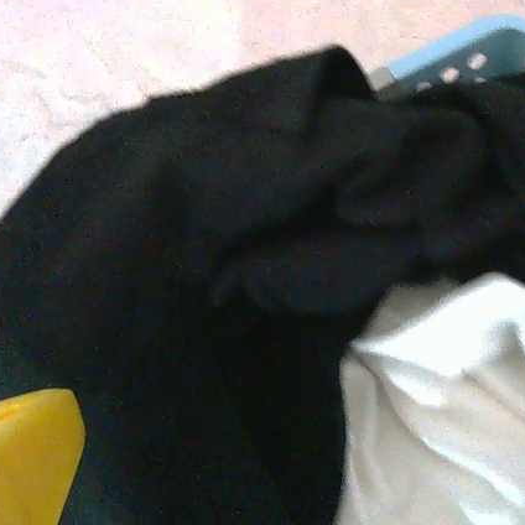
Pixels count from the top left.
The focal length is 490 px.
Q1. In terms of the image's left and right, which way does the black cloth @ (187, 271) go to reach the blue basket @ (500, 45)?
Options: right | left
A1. right

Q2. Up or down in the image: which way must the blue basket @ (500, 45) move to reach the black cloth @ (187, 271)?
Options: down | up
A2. down

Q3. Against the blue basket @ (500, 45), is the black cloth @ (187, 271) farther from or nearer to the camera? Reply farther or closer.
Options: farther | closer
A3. closer

